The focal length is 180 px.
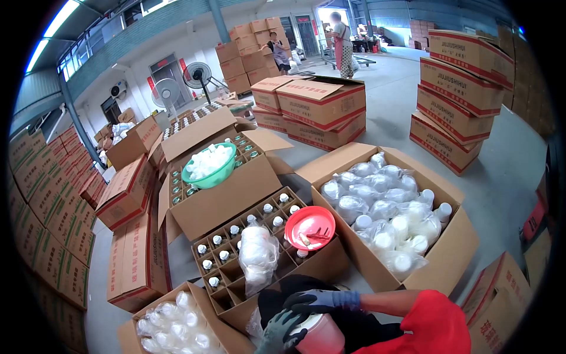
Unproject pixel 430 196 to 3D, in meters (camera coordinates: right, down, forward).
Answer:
(0.757, 0.108, 0.701)

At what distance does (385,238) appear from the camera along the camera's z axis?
63.5cm

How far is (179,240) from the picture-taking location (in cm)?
112.9

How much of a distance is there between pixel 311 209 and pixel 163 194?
3.543 ft

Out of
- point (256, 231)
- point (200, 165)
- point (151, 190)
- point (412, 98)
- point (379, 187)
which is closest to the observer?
point (256, 231)

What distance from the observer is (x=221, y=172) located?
0.908 metres

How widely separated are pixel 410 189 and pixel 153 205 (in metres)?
2.030

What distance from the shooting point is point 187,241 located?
1.126 meters

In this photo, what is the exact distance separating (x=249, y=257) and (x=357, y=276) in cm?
56.8

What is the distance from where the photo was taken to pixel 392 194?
0.795 metres

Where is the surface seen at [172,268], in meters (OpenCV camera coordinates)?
(-0.859, 0.709, 1.062)

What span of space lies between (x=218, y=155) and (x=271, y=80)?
1.481 meters

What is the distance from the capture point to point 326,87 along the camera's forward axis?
127.1cm

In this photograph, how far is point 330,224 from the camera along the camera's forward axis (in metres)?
0.814

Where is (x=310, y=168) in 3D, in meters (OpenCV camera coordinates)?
(0.167, -0.048, 1.127)

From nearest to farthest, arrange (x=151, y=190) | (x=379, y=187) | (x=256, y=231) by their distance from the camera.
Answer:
(x=256, y=231) → (x=379, y=187) → (x=151, y=190)

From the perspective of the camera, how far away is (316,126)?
4.676 feet

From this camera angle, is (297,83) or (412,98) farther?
(412,98)

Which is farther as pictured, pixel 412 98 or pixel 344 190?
pixel 412 98

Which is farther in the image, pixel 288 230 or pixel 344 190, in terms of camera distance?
pixel 344 190

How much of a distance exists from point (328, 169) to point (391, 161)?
1.492 feet

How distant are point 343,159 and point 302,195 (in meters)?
0.376

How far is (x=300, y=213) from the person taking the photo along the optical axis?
86.8 cm
